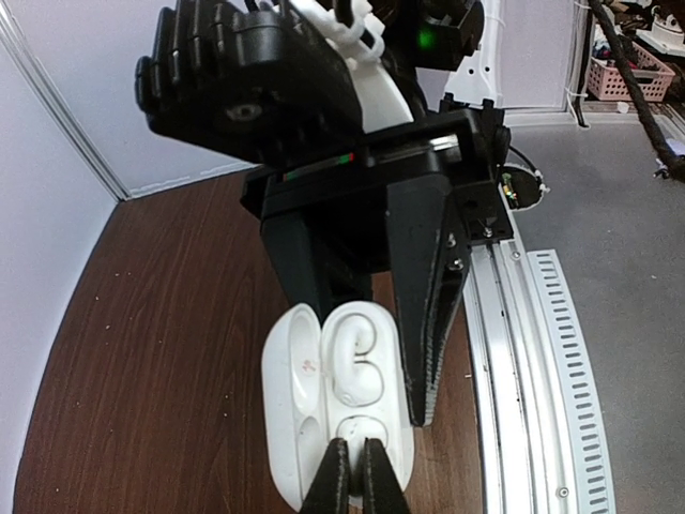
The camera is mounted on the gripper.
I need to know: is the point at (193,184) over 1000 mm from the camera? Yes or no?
No
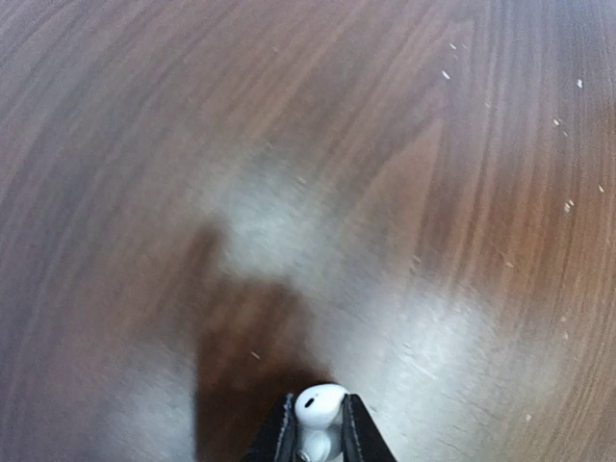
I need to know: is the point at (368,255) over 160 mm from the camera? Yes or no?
No
